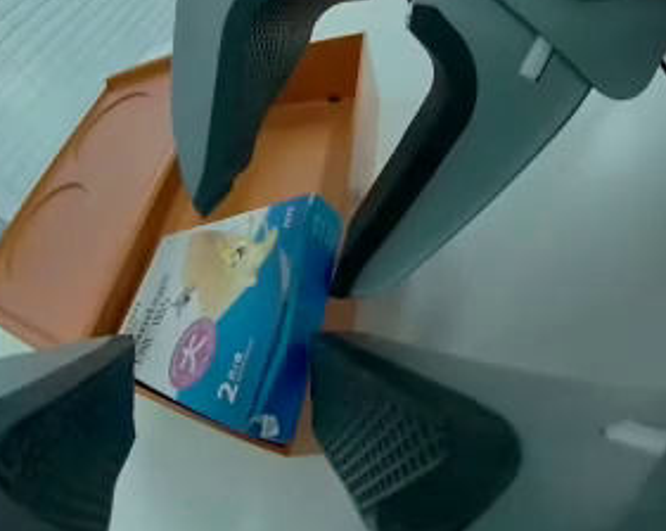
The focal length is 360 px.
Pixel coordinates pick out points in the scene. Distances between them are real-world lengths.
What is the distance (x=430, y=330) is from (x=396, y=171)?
0.10 m

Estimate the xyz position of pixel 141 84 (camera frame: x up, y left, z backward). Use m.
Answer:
(0.155, 0.162, -0.251)

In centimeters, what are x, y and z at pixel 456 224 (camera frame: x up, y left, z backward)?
(1.2, -4.0, -12.0)

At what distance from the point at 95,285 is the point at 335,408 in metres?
0.16

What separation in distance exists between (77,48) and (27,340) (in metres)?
0.46

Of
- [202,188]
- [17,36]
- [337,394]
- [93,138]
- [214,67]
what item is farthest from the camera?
[17,36]

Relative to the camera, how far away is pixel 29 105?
0.32 meters

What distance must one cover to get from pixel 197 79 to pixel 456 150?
0.09 meters

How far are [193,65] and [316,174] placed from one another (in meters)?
0.15

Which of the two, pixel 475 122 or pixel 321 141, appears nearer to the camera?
pixel 475 122

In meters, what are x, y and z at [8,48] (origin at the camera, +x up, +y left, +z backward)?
(0.259, 0.398, -0.266)

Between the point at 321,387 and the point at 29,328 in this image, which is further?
the point at 29,328

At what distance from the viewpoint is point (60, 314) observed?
0.537 ft

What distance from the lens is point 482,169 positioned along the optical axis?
112 millimetres

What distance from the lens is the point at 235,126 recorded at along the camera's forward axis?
0.11 m

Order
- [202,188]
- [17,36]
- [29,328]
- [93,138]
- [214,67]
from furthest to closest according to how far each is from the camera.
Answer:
[17,36]
[93,138]
[29,328]
[202,188]
[214,67]

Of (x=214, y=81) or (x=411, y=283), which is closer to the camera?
(x=214, y=81)

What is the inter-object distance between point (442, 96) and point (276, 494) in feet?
0.62

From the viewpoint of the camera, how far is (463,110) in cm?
10.5

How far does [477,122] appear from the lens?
0.10 meters

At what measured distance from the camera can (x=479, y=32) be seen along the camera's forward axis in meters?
0.09

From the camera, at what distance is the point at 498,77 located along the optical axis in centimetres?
9.6

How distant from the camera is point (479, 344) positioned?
0.19 metres
